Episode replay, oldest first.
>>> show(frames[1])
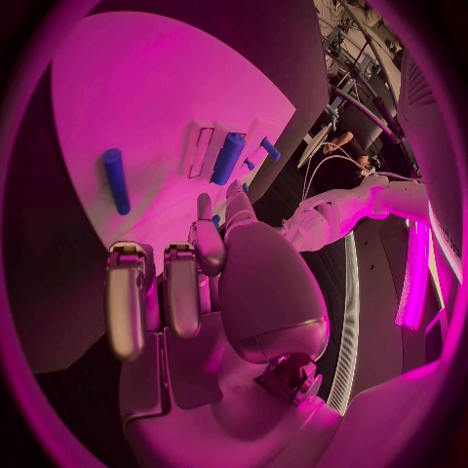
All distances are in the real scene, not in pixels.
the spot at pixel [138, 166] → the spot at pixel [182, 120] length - 2.0 in.
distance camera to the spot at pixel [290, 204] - 62.1 in.
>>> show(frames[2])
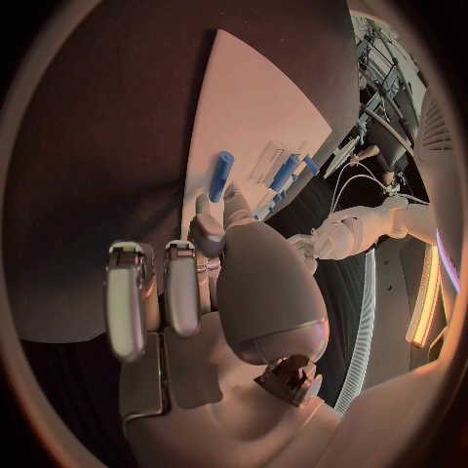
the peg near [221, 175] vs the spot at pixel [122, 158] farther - The peg near [221, 175].
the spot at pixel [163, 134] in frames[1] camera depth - 3.7 in.
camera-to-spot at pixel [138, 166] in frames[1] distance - 3.7 in.
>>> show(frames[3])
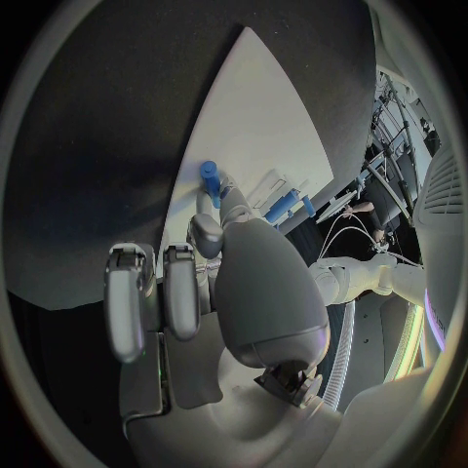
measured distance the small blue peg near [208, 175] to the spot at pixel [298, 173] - 6.2 in.
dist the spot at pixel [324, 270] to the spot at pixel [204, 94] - 15.9 in.
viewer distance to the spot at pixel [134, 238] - 5.3 in.
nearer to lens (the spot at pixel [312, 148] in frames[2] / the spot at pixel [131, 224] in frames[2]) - The spot at pixel [131, 224] in frames[2].
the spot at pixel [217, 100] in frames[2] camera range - 2.9 in.
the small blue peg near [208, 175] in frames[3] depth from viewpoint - 4.0 in.
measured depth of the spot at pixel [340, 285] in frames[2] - 48.3 in.
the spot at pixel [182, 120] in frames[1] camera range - 3.9 in.
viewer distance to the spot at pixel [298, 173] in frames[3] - 7.3 in.
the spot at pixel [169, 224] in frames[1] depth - 7.9 in.
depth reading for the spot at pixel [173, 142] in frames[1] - 4.3 in.
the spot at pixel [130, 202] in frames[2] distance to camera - 3.5 in.
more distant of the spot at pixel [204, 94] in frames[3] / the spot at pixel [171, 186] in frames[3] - The spot at pixel [171, 186] in frames[3].
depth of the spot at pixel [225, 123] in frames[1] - 5.4 in.
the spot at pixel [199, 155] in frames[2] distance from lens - 4.0 in.
